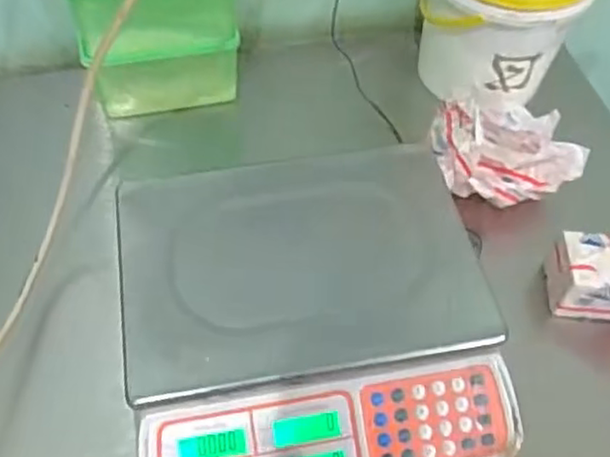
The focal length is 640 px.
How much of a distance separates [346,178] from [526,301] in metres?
0.274

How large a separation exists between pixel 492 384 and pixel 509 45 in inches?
16.31

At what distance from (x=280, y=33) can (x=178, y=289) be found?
52.2 cm

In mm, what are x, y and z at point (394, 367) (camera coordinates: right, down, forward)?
(77, 119, 554)

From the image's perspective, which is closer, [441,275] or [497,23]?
[441,275]

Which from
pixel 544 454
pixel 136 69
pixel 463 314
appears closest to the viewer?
pixel 463 314

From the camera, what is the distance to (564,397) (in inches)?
28.18

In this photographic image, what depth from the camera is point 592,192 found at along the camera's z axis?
826mm

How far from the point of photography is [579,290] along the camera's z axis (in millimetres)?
647

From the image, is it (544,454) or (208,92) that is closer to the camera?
(544,454)

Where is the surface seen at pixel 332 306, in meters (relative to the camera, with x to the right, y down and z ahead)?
(0.024, 0.068, 0.561)

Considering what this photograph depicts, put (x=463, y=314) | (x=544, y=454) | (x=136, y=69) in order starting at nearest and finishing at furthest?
1. (x=463, y=314)
2. (x=544, y=454)
3. (x=136, y=69)

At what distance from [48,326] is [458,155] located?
0.480 m

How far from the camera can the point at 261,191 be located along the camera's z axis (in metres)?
0.601

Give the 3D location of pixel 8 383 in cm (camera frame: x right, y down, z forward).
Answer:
(-30.6, 15.9, 65.7)

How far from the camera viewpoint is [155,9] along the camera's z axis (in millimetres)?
716

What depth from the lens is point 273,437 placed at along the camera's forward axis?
535 millimetres

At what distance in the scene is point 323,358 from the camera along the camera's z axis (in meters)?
0.549

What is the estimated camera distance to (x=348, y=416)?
0.546 m

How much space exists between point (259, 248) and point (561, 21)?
448 mm

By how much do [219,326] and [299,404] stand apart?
9.4cm

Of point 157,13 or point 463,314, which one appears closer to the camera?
point 463,314

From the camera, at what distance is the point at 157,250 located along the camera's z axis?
1.878ft
